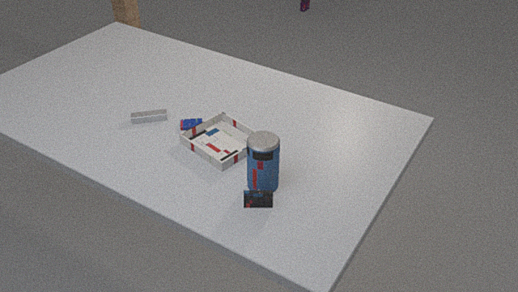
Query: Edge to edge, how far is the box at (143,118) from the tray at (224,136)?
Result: 9.6 cm
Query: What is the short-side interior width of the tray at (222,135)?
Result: 12.8 cm
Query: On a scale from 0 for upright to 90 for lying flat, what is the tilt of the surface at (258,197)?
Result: 2 deg
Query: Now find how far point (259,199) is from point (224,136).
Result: 25.1 cm
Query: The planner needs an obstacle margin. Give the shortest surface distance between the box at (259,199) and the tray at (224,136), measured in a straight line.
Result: 11.3 cm
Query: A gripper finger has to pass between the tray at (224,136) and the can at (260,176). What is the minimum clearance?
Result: 6.1 cm
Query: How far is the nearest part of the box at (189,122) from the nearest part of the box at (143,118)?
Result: 3.4 cm
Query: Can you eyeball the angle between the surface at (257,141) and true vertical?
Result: 90 deg
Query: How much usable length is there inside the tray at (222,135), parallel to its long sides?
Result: 14.2 cm
